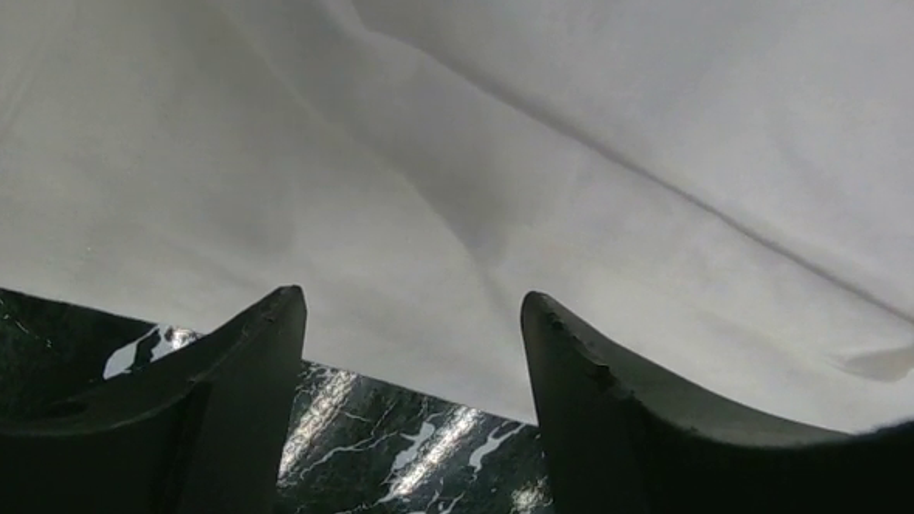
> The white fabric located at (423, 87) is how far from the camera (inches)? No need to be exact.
6
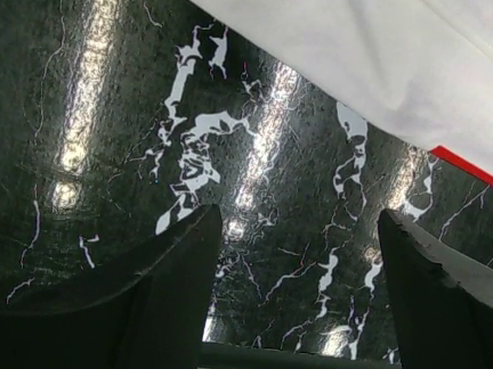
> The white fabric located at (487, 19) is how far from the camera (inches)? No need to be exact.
10
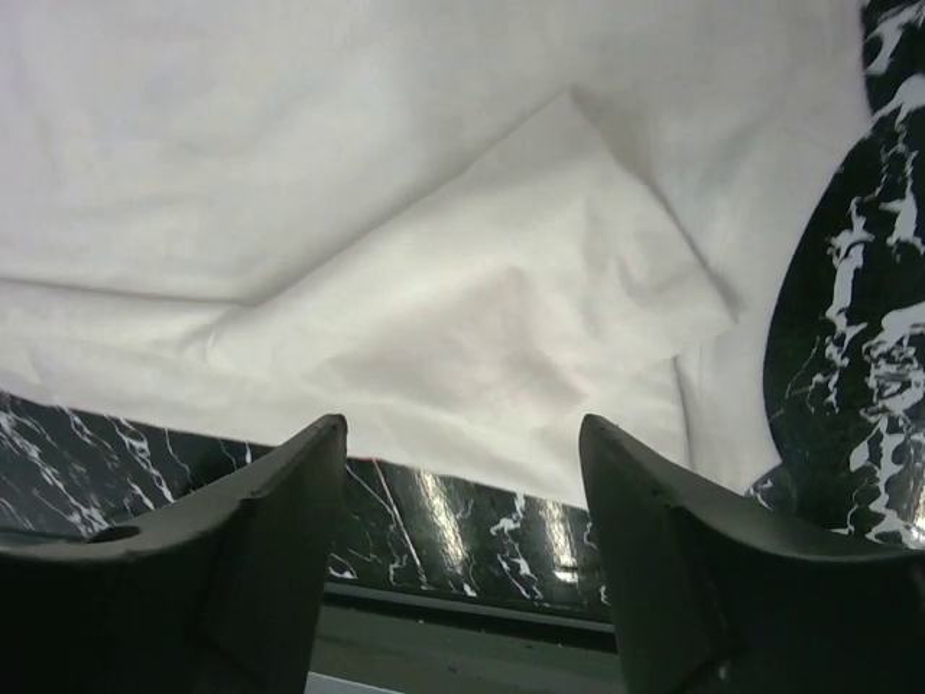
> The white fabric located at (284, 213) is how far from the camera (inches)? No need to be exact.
10
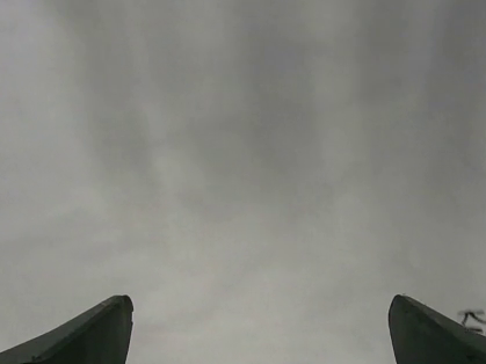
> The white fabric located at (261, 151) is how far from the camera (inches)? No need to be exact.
7
